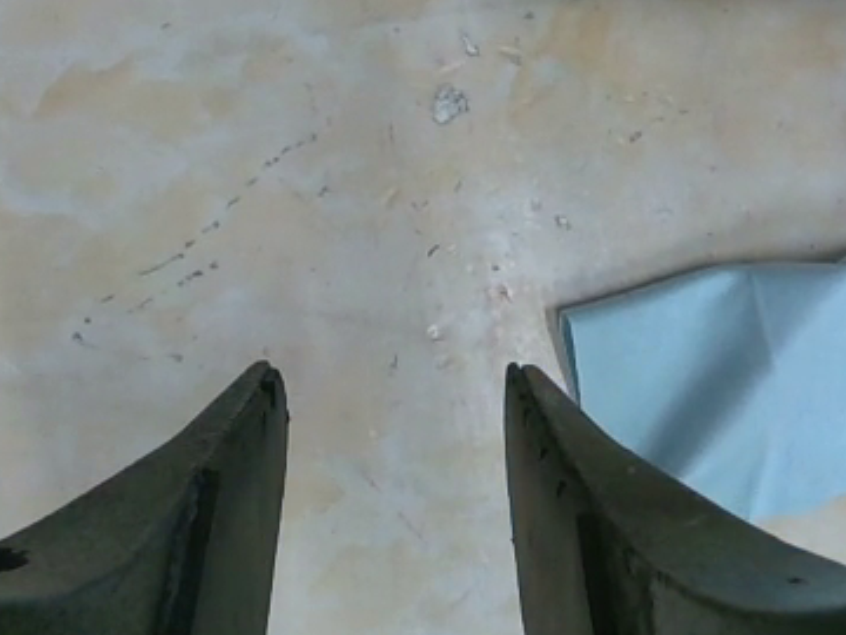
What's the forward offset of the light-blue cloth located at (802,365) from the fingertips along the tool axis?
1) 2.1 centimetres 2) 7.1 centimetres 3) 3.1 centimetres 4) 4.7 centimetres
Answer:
4
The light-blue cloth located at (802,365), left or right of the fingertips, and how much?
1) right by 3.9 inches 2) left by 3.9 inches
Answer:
1
